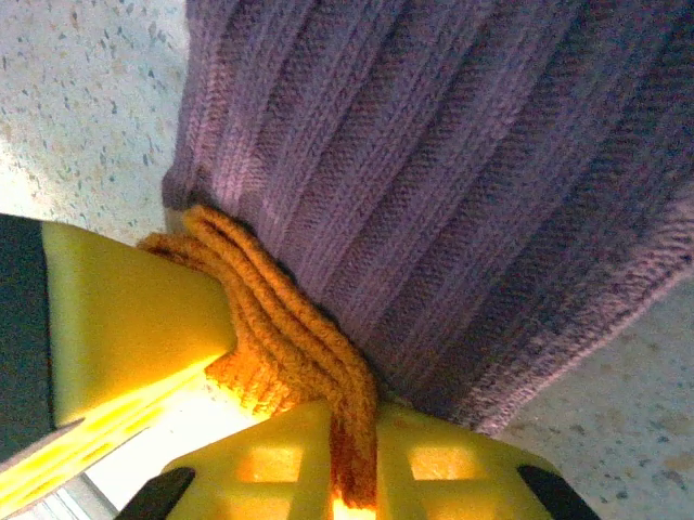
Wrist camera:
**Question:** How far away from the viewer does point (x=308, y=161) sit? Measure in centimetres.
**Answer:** 8.4

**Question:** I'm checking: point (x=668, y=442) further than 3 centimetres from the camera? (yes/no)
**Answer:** yes

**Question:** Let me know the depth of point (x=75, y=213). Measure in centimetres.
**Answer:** 14.5

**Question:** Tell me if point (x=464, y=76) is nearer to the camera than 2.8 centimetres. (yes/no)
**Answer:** no

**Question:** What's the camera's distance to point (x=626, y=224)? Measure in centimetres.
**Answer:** 6.2

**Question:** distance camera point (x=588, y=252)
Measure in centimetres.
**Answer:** 6.6

